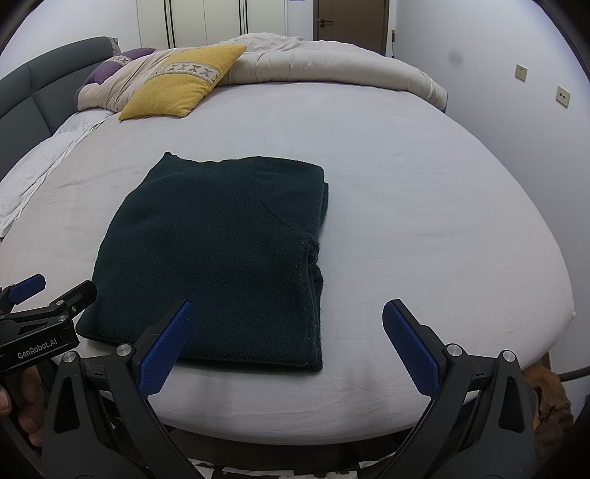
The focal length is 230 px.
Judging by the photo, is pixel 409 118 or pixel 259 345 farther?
pixel 409 118

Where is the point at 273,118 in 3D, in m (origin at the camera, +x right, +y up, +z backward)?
(-0.033, 0.262, -0.462)

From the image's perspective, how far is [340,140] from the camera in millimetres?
382

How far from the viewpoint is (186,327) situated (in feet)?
0.325

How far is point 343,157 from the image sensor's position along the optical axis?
34.2cm

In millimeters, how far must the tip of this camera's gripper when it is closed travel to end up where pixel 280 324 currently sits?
29

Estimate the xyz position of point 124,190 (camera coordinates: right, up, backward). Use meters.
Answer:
(-0.279, 0.078, -0.310)

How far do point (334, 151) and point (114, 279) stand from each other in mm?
352

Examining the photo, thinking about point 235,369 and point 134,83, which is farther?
point 134,83

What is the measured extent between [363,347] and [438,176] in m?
0.304

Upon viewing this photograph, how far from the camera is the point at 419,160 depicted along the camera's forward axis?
0.342 metres

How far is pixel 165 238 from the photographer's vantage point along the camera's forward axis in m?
0.186

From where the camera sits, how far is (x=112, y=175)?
0.351 m

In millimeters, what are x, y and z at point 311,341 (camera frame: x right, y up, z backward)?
(15, -68, -139)

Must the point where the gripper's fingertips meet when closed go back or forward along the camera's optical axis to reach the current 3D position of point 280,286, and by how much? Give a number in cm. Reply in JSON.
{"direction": "forward", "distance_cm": 3.3}

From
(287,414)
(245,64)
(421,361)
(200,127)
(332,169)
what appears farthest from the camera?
(245,64)

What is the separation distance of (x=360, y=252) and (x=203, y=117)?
0.517 meters

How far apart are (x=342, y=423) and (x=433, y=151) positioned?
1.517 feet

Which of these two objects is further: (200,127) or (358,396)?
(200,127)

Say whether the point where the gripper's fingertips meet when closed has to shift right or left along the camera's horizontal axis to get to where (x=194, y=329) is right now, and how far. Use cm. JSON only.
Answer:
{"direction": "left", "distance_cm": 6.8}

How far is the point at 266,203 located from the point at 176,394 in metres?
0.187

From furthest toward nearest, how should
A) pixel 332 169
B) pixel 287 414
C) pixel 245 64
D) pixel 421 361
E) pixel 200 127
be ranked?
pixel 245 64, pixel 200 127, pixel 332 169, pixel 287 414, pixel 421 361

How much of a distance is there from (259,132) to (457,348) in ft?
1.459

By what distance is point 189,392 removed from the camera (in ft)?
0.427

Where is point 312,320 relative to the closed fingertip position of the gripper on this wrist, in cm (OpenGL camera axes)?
(1.5, -2.0, -1.8)

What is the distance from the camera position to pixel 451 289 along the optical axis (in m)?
0.182

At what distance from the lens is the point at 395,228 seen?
23.8 centimetres
